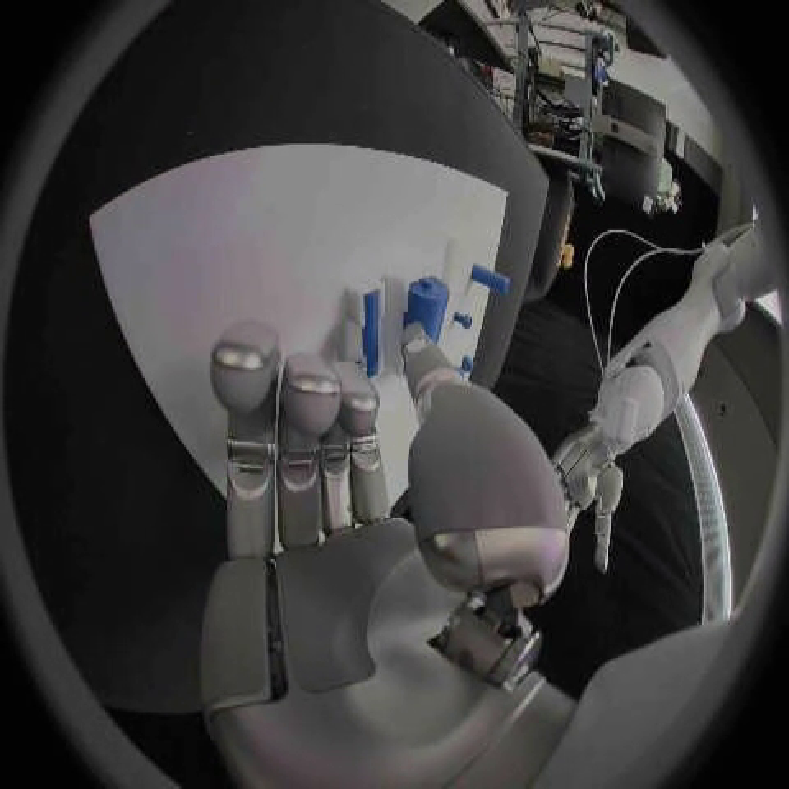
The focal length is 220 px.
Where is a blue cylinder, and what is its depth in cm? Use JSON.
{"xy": [428, 296], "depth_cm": 13.9}
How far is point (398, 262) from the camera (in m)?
0.149
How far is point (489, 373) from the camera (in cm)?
59.9
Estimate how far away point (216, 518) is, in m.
0.121
